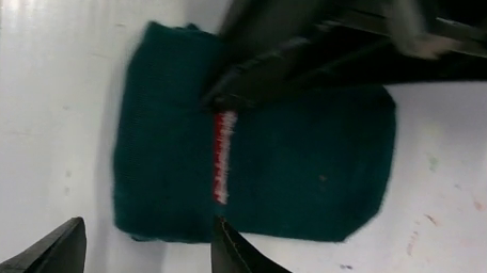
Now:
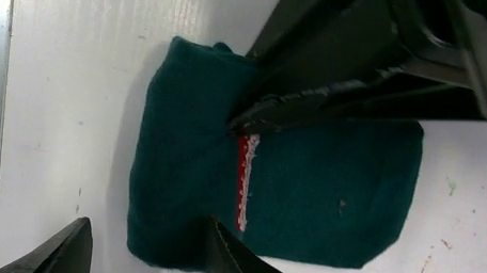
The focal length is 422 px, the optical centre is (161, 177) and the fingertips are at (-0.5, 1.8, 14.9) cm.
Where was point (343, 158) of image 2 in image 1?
[318, 133]
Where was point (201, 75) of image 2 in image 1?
[172, 53]
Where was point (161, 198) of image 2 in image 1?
[141, 172]
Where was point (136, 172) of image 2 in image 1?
[118, 150]
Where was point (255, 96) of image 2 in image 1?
[223, 69]
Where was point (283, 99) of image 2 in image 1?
[244, 67]
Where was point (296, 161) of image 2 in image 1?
[272, 137]
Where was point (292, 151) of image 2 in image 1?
[267, 128]
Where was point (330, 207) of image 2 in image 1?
[310, 182]
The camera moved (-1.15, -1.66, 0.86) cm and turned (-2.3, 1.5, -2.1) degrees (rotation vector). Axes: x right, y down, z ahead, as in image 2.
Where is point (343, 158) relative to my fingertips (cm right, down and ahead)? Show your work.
Same point in image 1: (318, 133)
Lens distortion: small
With the camera's turn undone = (318, 133) rotated by (2.3, -1.5, 2.1) degrees = (308, 122)
Parallax in y = 122 - 158 = -36 px
Pixels from centre = 122 - 177 = -55 px
Depth = (focal length * move down - pixels from centre * move ahead) / parallax = (422 * (-1.66) - (-55) * 0.86) / (-36) = (-700.52 - (-47.3)) / (-36) = -653.22 / (-36) = 18.1 cm
Right of the camera = (x - centre x) * depth / focal length = (343 - 161) * 18.1 / 422 = 7.8 cm
Down from the camera = (y - centre y) * depth / focal length = (158 - 177) * 18.1 / 422 = -0.8 cm
Offset = (right, down, depth) - fingertips = (7.8, -0.8, 18.1) - (-0.5, 1.8, 14.9) = (8.3, -2.6, 3.2) cm
If I closed now, would that point be between the fingertips? no
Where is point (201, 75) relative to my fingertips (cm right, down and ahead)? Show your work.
Same point in image 1: (172, 53)
Lens distortion: small
With the camera's turn undone = (172, 53) rotated by (2.3, -1.5, 2.1) degrees = (166, 35)
Parallax in y = 35 - 75 = -40 px
Pixels from centre = 35 - 177 = -142 px
Depth = (focal length * move down - pixels from centre * move ahead) / parallax = (422 * (-1.66) - (-142) * 0.86) / (-40) = (-700.52 - (-122.12)) / (-40) = -578.4 / (-40) = 14.5 cm
Right of the camera = (x - centre x) * depth / focal length = (201 - 161) * 14.5 / 422 = 1.4 cm
Down from the camera = (y - centre y) * depth / focal length = (75 - 177) * 14.5 / 422 = -3.5 cm
Offset = (right, down, depth) - fingertips = (1.4, -3.5, 14.5) - (-0.5, 1.8, 14.9) = (1.9, -5.3, -0.4) cm
If I closed now, would that point be between the fingertips? no
